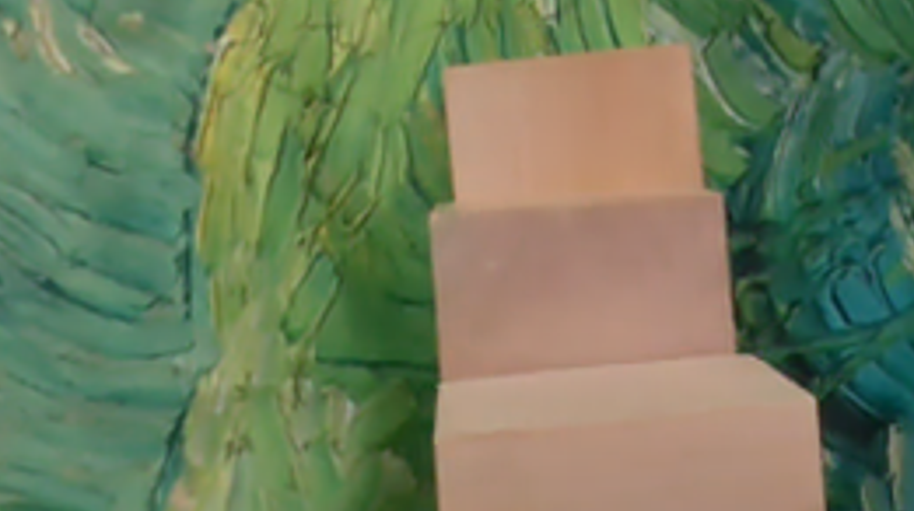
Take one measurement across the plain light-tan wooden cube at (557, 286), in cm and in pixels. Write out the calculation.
Actual size: about 5.5 cm
Opposite edges: (435, 295), (728, 275)
Size in pixels = sqrt((728 - 435)^2 + (295 - 275)^2) = 294 px
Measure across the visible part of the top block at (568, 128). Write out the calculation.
Actual size: about 5.6 cm
Opposite edges: (449, 140), (696, 117)
Size in pixels = sqrt((696 - 449)^2 + (140 - 117)^2) = 248 px
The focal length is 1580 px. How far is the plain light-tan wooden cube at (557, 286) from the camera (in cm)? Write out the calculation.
Distance from the camera = focal length * actual size / size in pixels = 1580 * 5.5 / 294 = 29.6 cm
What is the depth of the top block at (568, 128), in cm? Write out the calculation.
Distance from the camera = focal length * actual size / size in pixels = 1580 * 5.6 / 248 = 35.7 cm
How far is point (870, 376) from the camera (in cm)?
42.3
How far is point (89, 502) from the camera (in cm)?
39.7
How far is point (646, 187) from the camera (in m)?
0.36
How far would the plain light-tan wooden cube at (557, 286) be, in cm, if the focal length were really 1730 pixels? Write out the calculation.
Distance from the camera = focal length * actual size / size in pixels = 1730 * 5.5 / 294 = 32.4 cm
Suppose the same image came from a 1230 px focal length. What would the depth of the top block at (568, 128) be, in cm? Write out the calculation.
Distance from the camera = focal length * actual size / size in pixels = 1230 * 5.6 / 248 = 27.8 cm
